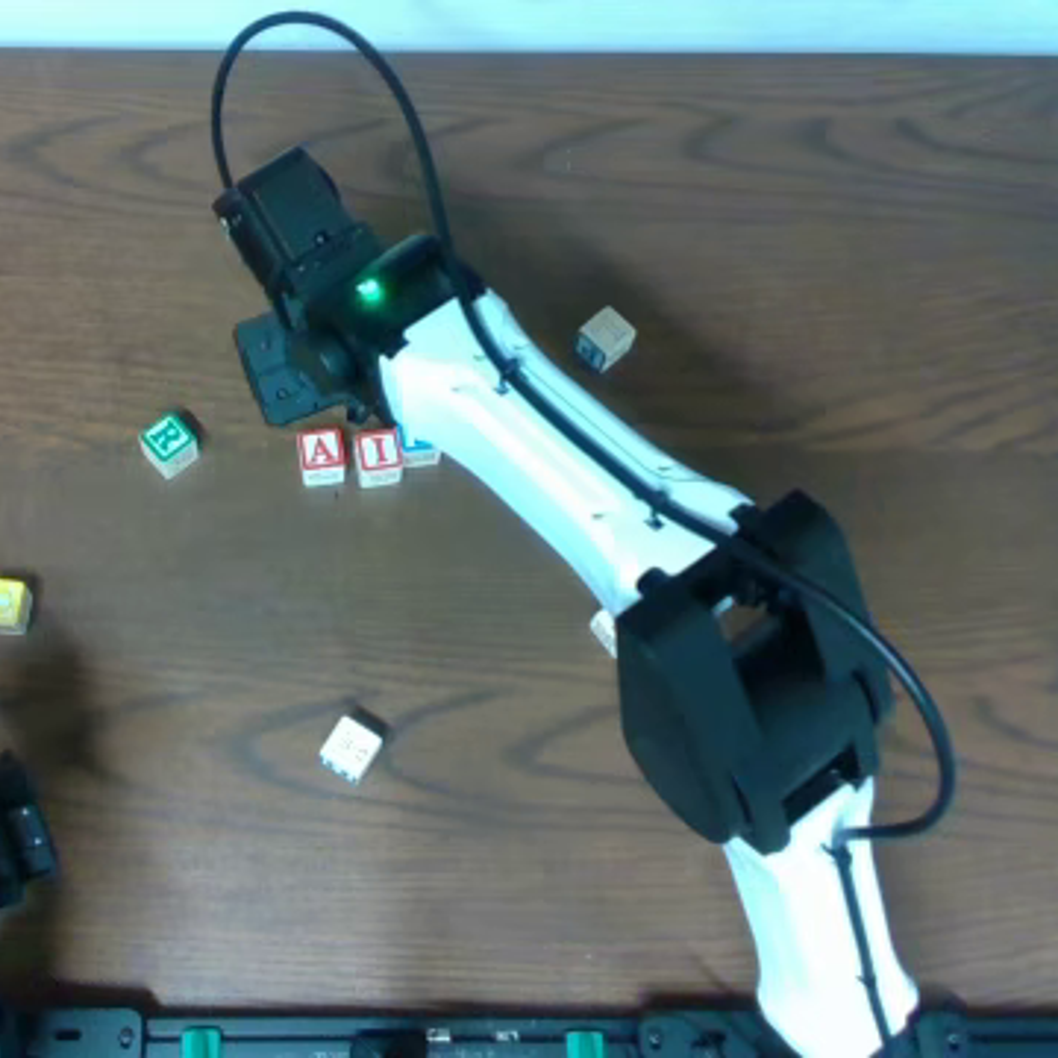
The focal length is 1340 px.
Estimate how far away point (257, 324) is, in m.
0.79
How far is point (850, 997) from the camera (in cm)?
63.5
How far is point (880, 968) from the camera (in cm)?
64.0
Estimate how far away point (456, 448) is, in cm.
60.3
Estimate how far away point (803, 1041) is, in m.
0.66
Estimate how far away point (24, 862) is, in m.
0.75
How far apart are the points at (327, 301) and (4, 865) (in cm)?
35.2
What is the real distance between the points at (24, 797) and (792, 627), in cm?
42.3
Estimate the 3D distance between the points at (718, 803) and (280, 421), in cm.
37.5
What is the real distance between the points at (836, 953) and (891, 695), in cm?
14.5
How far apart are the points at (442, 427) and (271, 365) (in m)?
0.22
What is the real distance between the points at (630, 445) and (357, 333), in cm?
13.9
